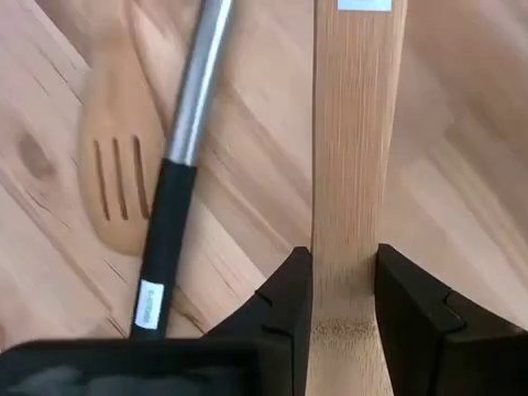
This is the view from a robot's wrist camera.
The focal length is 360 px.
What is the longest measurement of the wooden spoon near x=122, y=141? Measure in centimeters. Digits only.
12.4
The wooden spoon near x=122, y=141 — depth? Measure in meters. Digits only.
0.193
